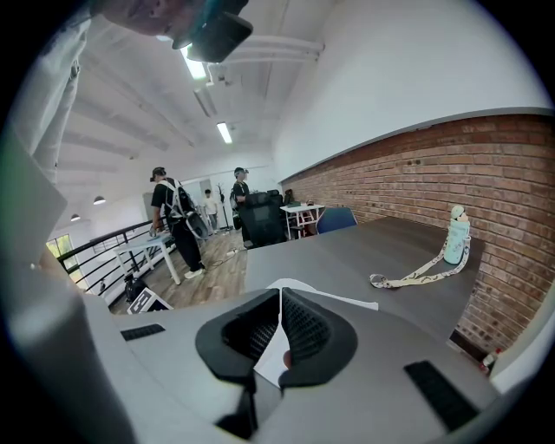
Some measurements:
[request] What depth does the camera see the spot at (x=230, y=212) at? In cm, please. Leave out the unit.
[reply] 509.2
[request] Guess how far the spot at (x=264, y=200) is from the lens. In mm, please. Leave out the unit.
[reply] 1834
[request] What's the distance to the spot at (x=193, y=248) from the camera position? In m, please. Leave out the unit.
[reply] 2.175
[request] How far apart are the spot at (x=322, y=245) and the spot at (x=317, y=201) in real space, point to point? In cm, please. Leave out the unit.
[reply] 198.3
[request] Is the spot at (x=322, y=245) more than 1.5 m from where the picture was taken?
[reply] no
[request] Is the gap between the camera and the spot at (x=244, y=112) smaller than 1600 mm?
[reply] no
